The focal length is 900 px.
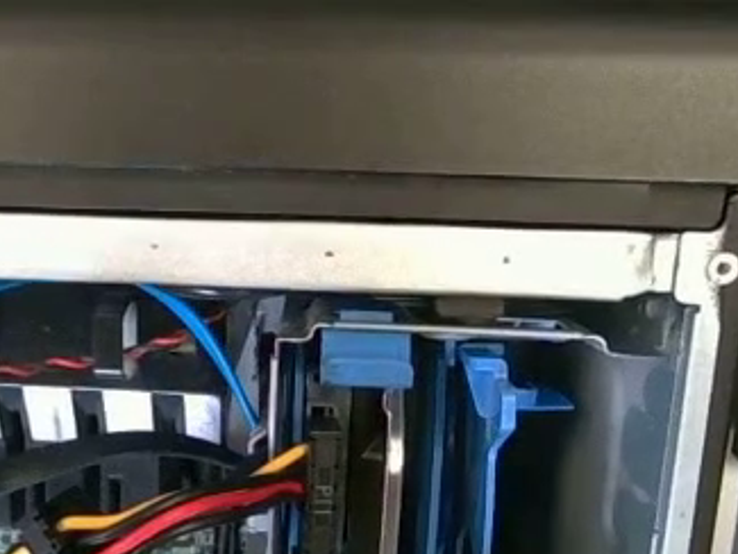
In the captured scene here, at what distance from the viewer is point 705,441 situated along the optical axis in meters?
0.16

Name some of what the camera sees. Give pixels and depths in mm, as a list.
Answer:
- disk [366,368]: 160 mm
- empty blue carrier [491,416]: 183 mm

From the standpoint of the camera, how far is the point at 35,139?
0.14m

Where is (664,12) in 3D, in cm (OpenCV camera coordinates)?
(4.5, -4.0, 15.0)

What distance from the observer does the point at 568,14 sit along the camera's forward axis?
149 millimetres

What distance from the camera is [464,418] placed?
0.20m

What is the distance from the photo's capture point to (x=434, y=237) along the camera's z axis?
147 millimetres

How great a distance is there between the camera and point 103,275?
0.14 m

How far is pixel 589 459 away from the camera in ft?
0.67

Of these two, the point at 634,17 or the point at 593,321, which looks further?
the point at 593,321

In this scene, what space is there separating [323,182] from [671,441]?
75 millimetres

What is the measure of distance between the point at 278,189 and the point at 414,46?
0.099 feet

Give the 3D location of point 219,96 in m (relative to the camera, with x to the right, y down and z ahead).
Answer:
(-0.024, -0.028, 0.142)

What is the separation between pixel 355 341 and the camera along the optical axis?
0.16 metres

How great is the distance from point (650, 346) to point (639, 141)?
40 mm

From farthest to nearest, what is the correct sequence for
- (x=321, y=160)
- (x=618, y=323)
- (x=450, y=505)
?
(x=450, y=505)
(x=618, y=323)
(x=321, y=160)

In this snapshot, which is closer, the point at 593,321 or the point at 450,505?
the point at 593,321

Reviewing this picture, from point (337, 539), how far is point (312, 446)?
22 mm
